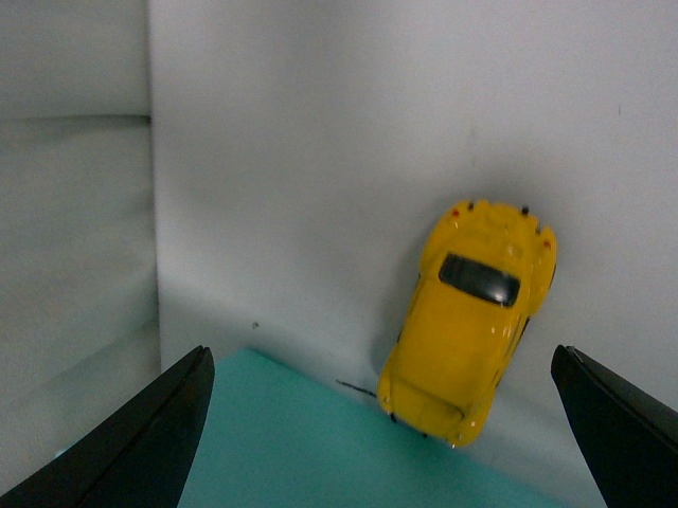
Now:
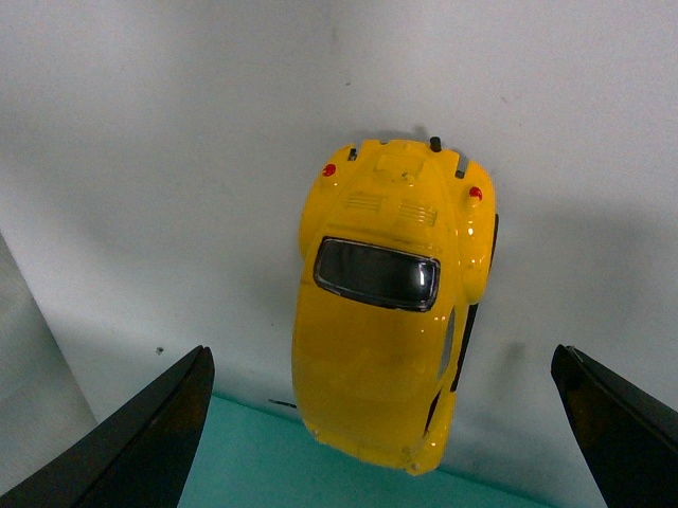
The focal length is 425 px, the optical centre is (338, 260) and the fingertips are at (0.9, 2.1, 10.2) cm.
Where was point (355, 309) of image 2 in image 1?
[463, 299]
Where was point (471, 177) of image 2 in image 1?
[545, 235]
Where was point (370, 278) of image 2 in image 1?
[475, 282]
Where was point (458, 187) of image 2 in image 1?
[536, 239]
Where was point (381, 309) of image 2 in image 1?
[480, 302]
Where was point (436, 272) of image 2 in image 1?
[518, 287]
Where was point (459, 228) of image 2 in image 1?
[534, 264]
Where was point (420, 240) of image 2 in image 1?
[511, 265]
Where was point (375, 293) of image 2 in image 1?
[477, 292]
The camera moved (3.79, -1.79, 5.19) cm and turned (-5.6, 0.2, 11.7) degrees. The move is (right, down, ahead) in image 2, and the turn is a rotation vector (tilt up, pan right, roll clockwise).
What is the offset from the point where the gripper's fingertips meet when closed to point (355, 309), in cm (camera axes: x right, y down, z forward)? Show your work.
Match in image 1: (463, 299)
Lens distortion: small
Corrected for the turn = (463, 299) rotated by (5.6, -0.2, -11.7) degrees = (462, 232)
Disparity in x = 462 - 355 = 107 px
Pixels from centre = 462 - 338 = 124 px
Depth = (focal length * move right - pixels from centre * move ahead) / disparity = (425 * 3.79 - 124 * 5.19) / 107 = (1610.75 - 643.56) / 107 = 967.19 / 107 = 9.0 cm
Right of the camera = (x - centre x) * depth / focal length = (355 - 338) * 9.0 / 425 = 0.4 cm
Down from the camera = (y - centre y) * depth / focal length = (309 - 260) * 9.0 / 425 = 1.0 cm
Offset = (right, down, depth) - fingertips = (0.4, 1.0, 9.0) - (0.9, 2.1, 10.2) = (-0.5, -1.1, -1.2) cm
Between the fingers? maybe
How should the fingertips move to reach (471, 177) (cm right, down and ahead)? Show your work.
Match in image 1: (545, 235)
Lens distortion: small
Corrected for the turn = (545, 235) rotated by (5.6, -0.2, -11.7) degrees = (533, 151)
Disparity in x = 533 - 471 = 62 px
Pixels from centre = 533 - 338 = 195 px
Depth = (focal length * move right - pixels from centre * move ahead) / disparity = (425 * 3.79 - 195 * 5.19) / 62 = (1610.75 - 1012.05) / 62 = 598.7 / 62 = 9.7 cm
Right of the camera = (x - centre x) * depth / focal length = (471 - 338) * 9.7 / 425 = 3.0 cm
Down from the camera = (y - centre y) * depth / focal length = (177 - 260) * 9.7 / 425 = -1.9 cm
Offset = (right, down, depth) - fingertips = (3.0, -1.9, 9.7) - (0.9, 2.1, 10.2) = (2.1, -4.0, -0.5) cm
Between the fingers? no
